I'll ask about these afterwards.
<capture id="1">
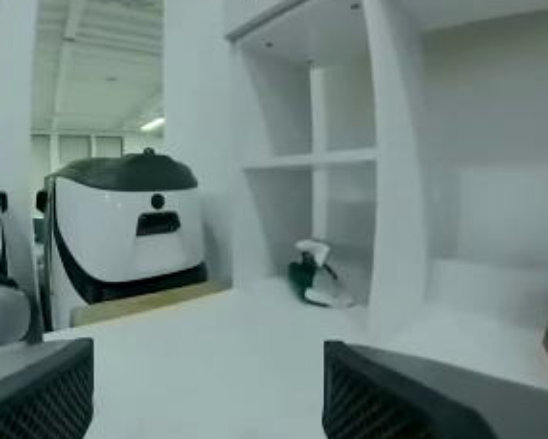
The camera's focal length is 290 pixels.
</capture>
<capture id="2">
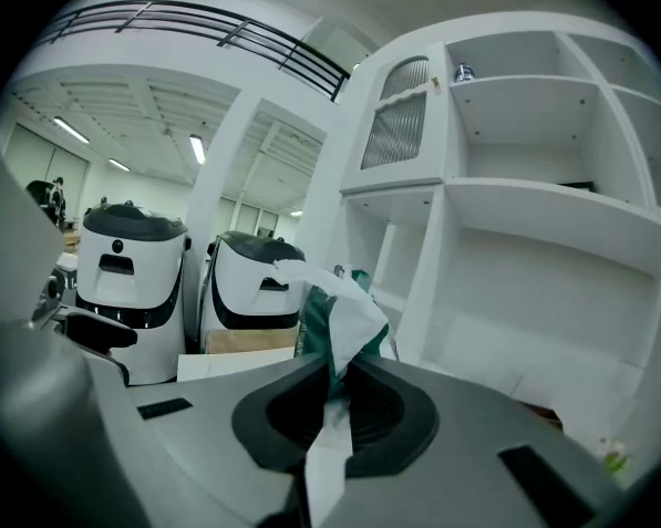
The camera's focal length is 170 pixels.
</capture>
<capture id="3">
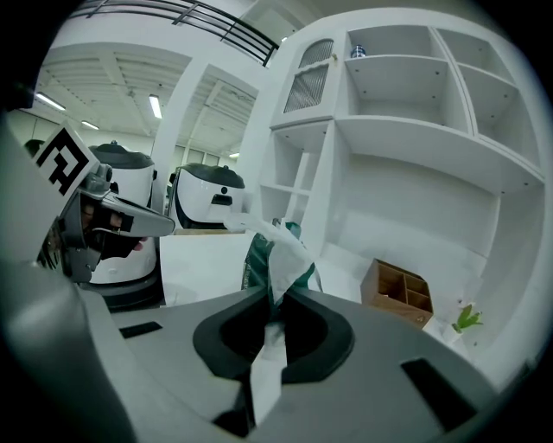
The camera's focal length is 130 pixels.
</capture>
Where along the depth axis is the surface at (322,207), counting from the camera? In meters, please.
approximately 0.436 m
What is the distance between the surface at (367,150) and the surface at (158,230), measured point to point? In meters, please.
approximately 0.694 m
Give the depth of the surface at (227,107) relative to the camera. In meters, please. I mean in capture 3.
approximately 2.063 m
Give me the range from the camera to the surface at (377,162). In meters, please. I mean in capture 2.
approximately 0.388 m
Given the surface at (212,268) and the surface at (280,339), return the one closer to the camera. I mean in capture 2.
the surface at (280,339)
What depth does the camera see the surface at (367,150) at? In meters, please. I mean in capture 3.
approximately 0.428 m
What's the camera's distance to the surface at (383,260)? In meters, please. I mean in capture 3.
approximately 0.436 m
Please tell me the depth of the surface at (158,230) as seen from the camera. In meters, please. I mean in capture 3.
approximately 0.186 m
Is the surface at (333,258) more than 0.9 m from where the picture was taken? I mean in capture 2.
no
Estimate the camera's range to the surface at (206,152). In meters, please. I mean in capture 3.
approximately 3.711 m
